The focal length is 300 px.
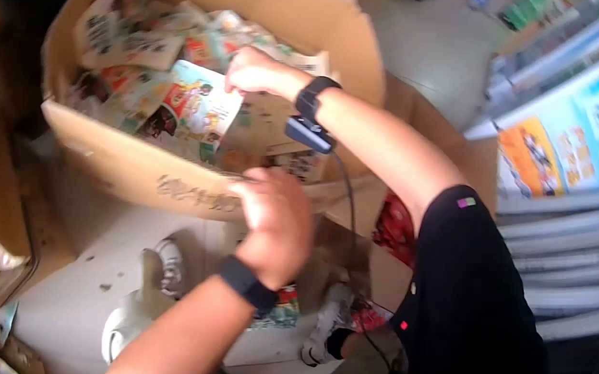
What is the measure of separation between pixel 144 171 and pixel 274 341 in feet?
2.153

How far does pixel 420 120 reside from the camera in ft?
2.713

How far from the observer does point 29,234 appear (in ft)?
1.148

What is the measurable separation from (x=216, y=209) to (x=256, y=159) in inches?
7.47

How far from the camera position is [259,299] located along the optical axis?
238 millimetres

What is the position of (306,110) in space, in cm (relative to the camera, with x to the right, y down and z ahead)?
(0.9, -9.1, 34.6)

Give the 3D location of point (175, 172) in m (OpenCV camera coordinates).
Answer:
(-0.176, -0.019, 0.395)

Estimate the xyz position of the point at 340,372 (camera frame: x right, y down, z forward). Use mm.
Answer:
(101, 397, 539)

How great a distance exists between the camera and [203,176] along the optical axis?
1.274 feet

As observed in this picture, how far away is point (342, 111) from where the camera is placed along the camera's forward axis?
316 mm

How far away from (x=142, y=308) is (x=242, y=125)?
18.66 inches

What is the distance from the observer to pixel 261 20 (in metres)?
0.713

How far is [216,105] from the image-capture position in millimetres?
467

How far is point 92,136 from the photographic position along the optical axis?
0.330 metres

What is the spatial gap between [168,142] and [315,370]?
0.794 meters

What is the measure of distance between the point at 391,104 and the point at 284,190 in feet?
2.198

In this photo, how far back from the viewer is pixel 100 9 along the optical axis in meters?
0.415

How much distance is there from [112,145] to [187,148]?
0.154 metres
